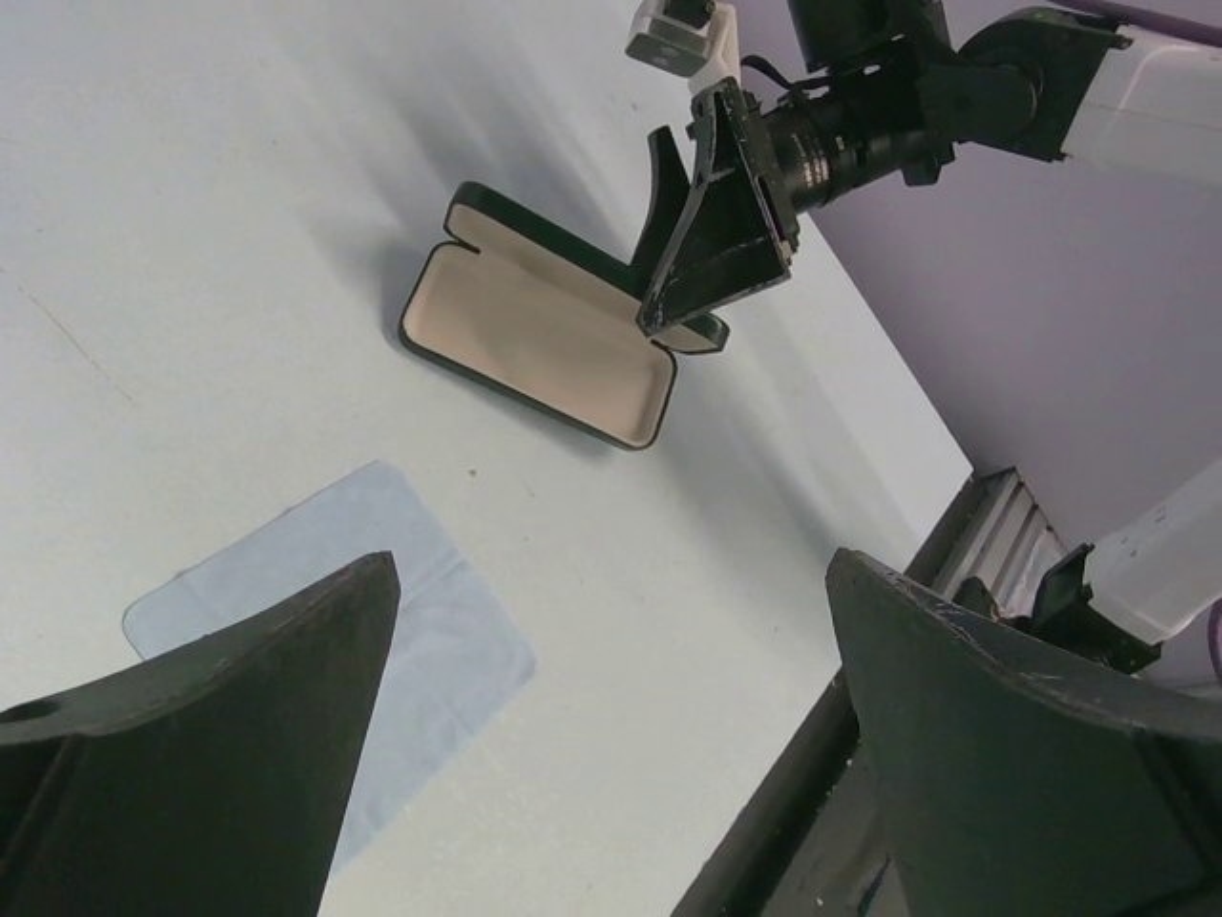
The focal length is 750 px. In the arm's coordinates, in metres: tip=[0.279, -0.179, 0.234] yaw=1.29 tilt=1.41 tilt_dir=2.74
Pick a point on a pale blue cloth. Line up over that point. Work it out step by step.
Pale blue cloth: pixel (461, 660)
Spot straight below the gripper: (310, 714)
Offset right in the picture ~ 0.066 m
Offset up in the picture ~ 0.032 m
Picture right, in the arm's axes = (cos(yaw), sin(yaw)) = (cos(1.29), sin(1.29)) = (0.277, 0.961)
Picture up, in the arm's axes = (-sin(yaw), cos(yaw)) = (-0.961, 0.277)
Move = offset right * picture right + offset up * picture up = 0.066 * (0.277, 0.961) + 0.032 * (-0.961, 0.277) = (-0.012, 0.072) m
New position = tip + move = (0.279, -0.179) + (-0.012, 0.072) = (0.267, -0.107) m
Length of the move = sqrt((-0.012)**2 + 0.072**2) = 0.073 m
Lined up to begin with (within 0.02 m)? 0.073 >= 0.02, so no
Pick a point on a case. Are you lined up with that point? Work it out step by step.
Case: pixel (520, 306)
Spot straight below the gripper: (310, 714)
Offset right in the picture ~ 0.071 m
Offset up in the picture ~ 0.234 m
Picture right, in the arm's axes = (cos(yaw), sin(yaw)) = (cos(1.29), sin(1.29)) = (0.277, 0.961)
Picture up, in the arm's axes = (-sin(yaw), cos(yaw)) = (-0.961, 0.277)
Move = offset right * picture right + offset up * picture up = 0.071 * (0.277, 0.961) + 0.234 * (-0.961, 0.277) = (-0.205, 0.133) m
New position = tip + move = (0.279, -0.179) + (-0.205, 0.133) = (0.074, -0.046) m
Length of the move = sqrt((-0.205)**2 + 0.133**2) = 0.244 m
Lined up (within 0.02 m)? 0.244 >= 0.02, so no
